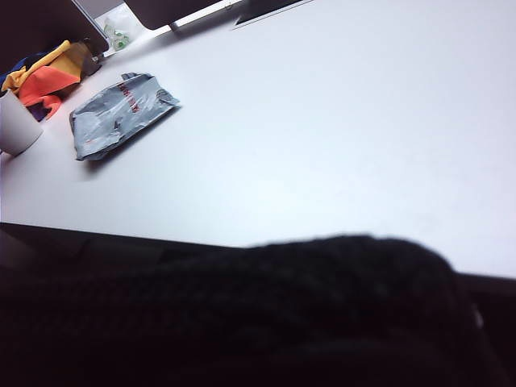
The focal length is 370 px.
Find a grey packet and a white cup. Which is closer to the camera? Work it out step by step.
Grey packet: at (121, 114), depth ≈ 77.2 cm
White cup: at (14, 120), depth ≈ 112.1 cm
Comparison: 77.2 < 112.1
Answer: grey packet
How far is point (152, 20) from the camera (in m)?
1.199
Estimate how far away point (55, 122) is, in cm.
118.8
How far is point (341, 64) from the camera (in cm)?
54.9
